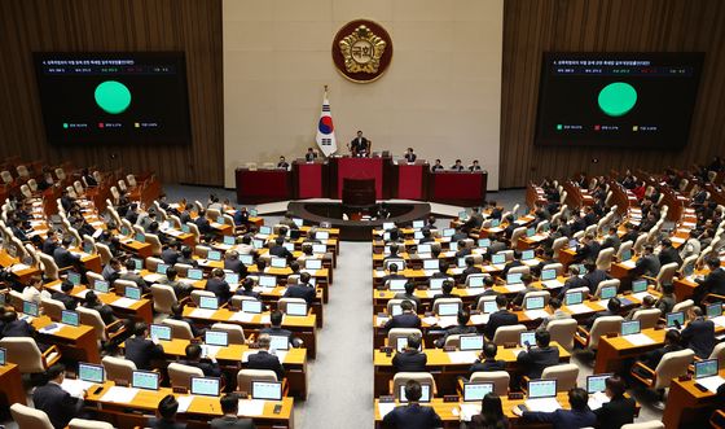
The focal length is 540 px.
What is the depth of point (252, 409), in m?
6.293
